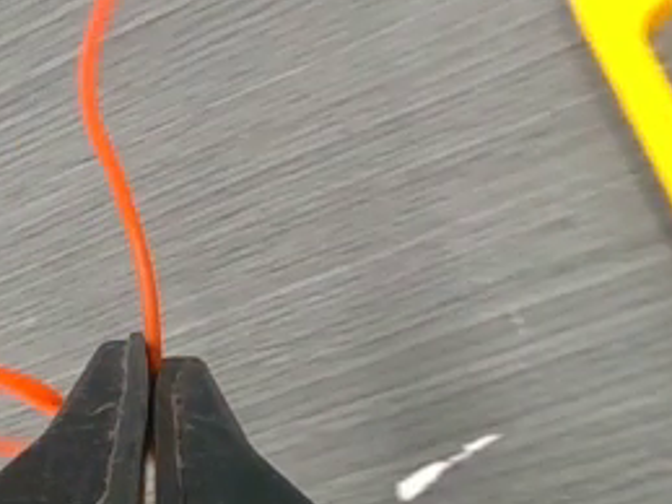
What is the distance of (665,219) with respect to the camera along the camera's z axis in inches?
10.09

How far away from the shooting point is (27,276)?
0.296 meters

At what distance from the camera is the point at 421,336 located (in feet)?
0.869

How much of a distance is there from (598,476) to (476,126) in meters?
0.084

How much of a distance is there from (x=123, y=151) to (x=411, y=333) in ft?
0.300

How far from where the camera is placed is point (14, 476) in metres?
0.097

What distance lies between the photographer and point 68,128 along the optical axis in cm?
30.1

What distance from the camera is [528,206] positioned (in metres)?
0.265

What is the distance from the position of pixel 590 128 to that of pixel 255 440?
0.106m

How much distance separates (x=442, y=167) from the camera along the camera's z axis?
0.272 meters

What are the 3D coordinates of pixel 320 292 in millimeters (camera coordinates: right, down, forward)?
(-5, 10, 273)

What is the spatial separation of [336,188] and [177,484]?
0.185 meters

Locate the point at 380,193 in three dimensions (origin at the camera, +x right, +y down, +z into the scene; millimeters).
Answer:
(9, -14, 274)

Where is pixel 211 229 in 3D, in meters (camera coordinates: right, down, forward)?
(-0.032, -0.006, 0.284)

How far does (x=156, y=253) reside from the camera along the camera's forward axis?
28.7 centimetres

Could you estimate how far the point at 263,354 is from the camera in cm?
27.4
